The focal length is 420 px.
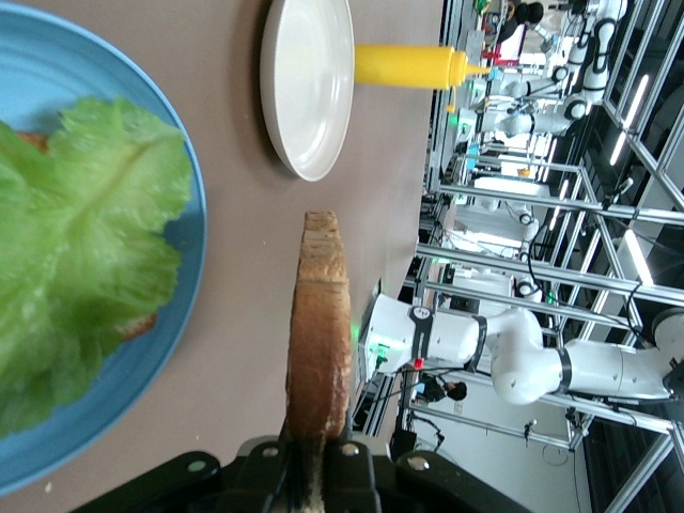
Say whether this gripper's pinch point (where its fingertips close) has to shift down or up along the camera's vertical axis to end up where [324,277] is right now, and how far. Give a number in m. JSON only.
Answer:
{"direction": "up", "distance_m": 0.057}

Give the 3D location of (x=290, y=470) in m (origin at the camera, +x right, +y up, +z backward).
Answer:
(-0.016, -0.061, -0.120)

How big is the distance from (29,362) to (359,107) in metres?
0.56

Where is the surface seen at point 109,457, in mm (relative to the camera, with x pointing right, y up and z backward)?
(-153, -128, -266)

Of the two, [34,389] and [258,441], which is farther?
[34,389]

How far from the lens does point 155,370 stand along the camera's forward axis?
0.835 ft

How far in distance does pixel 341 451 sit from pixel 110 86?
0.656 ft

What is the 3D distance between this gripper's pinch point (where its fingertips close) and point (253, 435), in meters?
0.36

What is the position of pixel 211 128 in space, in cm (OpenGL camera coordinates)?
(-9.9, 9.7, -30.4)

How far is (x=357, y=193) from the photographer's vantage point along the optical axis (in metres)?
0.71

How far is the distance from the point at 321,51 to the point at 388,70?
0.12 meters

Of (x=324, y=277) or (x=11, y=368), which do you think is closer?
(x=324, y=277)

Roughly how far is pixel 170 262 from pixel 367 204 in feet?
1.97

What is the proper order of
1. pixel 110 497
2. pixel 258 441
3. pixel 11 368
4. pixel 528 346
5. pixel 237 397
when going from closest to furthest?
pixel 110 497, pixel 258 441, pixel 11 368, pixel 237 397, pixel 528 346

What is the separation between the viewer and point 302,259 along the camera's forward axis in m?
0.13

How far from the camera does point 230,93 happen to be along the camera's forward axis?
0.32 meters

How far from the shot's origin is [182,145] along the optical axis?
0.725 ft

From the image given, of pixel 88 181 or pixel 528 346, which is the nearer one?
pixel 88 181

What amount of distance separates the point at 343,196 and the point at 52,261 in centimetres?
49.3

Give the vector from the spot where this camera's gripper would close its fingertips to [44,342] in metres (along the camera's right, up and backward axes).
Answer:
(-0.116, 0.028, -0.008)

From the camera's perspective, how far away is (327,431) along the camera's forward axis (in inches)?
4.28

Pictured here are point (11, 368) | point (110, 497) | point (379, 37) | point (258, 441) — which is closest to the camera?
point (110, 497)

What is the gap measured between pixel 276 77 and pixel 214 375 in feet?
0.85

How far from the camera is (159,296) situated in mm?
212

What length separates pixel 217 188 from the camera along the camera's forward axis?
1.062 ft

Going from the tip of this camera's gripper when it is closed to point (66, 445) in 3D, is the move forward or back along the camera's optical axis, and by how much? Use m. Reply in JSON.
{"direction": "forward", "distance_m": 0.041}

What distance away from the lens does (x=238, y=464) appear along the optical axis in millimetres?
116
